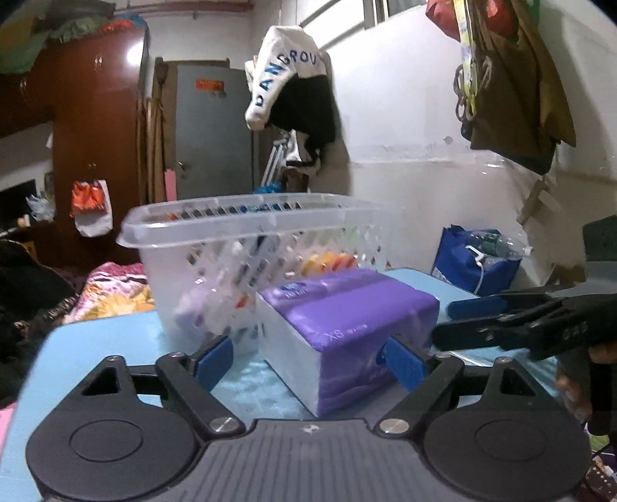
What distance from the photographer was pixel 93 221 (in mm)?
1760

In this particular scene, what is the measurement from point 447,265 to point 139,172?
7.381 feet

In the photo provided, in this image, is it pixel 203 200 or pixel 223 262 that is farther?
pixel 203 200

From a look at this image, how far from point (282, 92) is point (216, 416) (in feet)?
4.468

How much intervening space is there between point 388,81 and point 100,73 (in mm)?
2197

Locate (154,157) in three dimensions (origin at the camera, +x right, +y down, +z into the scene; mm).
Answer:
(-1384, -1059, 2159)

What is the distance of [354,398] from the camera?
18.9cm

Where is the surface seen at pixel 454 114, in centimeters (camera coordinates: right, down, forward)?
(48.4, -53.1, 75.2)

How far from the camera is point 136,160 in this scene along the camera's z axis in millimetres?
1838

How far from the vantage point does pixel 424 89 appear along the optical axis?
32.56 inches

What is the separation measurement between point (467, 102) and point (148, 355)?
734 mm

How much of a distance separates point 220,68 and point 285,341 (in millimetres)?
2894

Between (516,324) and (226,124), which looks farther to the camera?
(226,124)

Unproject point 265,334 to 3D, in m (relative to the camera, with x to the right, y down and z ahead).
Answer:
(-0.036, 0.048, 0.230)

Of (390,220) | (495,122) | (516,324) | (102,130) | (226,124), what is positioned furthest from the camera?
(226,124)

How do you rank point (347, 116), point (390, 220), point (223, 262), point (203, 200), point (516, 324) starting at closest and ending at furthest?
1. point (516, 324)
2. point (223, 262)
3. point (390, 220)
4. point (203, 200)
5. point (347, 116)

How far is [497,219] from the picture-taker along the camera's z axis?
2.319 feet

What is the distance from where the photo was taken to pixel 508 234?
0.680 metres

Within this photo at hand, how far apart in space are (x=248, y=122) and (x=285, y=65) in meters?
0.327

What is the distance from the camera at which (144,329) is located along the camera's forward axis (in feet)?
0.928

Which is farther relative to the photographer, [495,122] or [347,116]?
[347,116]

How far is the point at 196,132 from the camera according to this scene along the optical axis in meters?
2.236

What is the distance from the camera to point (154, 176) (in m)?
2.202
